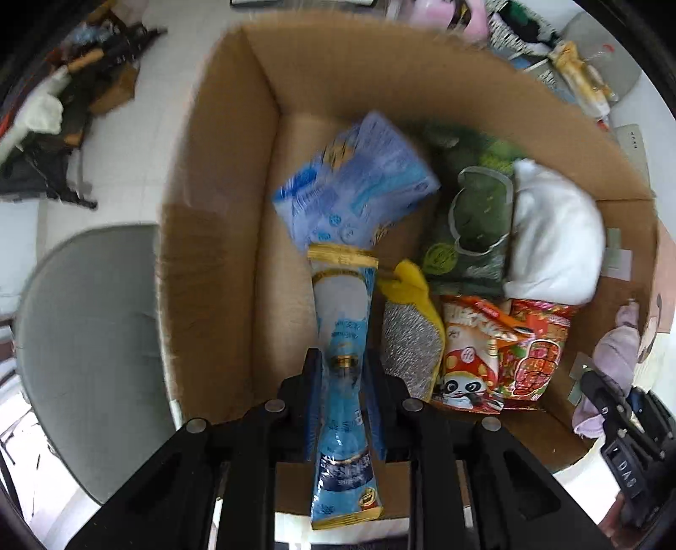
What depth does the camera see the point at (504,262) at? Use a full sentence.
The camera sees the point at (504,262) at a depth of 16.5 centimeters.
Compute the depth of the blue packet at (355,186) in camera coordinates. Use a full sentence.
The distance from the camera to the blue packet at (355,186) comes out to 13.5 centimeters.
Tell me if the open cardboard box at (203,262) is farther away than the green bag at (472,220). (yes/no)
no
what's the real distance the point at (504,262) to the green bag at (472,220)
Use a full sentence.
From the point at (504,262) to the green bag at (472,220) it is 4.9 centimeters.
How far back is the point at (404,242) relative to the point at (293,98), as seen by the camera? Use a full sentence.
From the viewpoint, the point at (404,242) is farther than the point at (293,98) by approximately 5.0 centimeters.
If you measured straight from the yellow-edged silver scrubber at (410,338) to the blue packet at (355,186) with a ruler, what would you get? Use a full sentence.
The segment joining the yellow-edged silver scrubber at (410,338) and the blue packet at (355,186) has a length of 9.8 centimeters.
